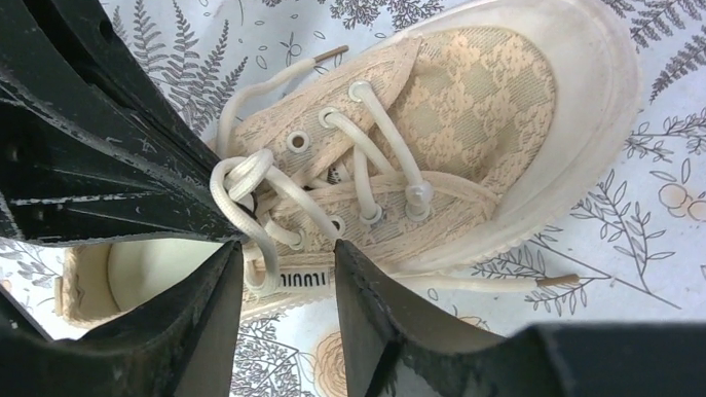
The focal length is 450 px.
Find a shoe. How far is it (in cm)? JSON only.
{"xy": [483, 107], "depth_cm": 16.6}
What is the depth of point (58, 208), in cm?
15.8
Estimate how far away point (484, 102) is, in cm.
16.6
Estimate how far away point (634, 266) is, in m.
0.177
